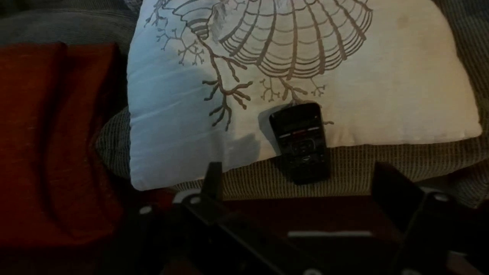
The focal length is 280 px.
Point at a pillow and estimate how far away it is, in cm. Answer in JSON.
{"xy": [235, 59], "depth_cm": 31.5}
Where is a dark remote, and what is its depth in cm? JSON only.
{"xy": [296, 122], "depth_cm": 28.2}
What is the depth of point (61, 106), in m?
0.457
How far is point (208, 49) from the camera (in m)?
0.321
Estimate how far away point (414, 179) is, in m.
0.389
